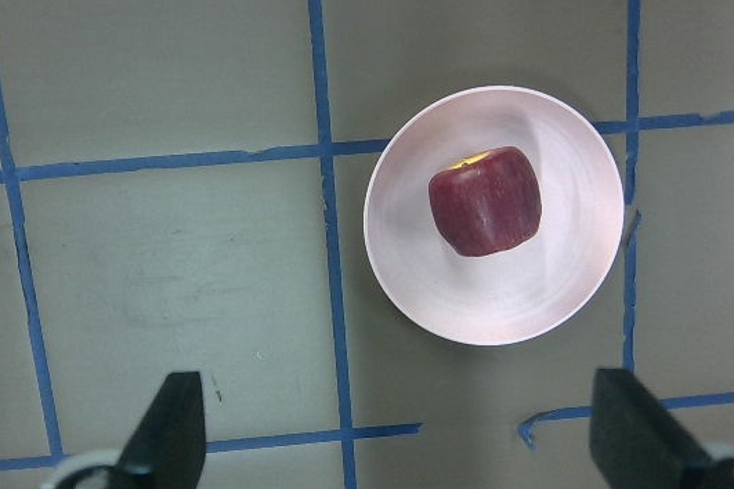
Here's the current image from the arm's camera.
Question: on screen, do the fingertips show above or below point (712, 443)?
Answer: above

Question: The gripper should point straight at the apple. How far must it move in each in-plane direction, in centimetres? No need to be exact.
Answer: 7 to the right, 0 up

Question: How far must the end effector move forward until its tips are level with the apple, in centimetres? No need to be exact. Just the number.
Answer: 27

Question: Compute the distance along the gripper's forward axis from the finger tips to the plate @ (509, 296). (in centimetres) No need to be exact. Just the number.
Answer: 35

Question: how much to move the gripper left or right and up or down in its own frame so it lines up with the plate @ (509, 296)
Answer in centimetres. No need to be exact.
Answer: 11 to the right, 9 down

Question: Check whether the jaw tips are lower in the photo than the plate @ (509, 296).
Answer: yes

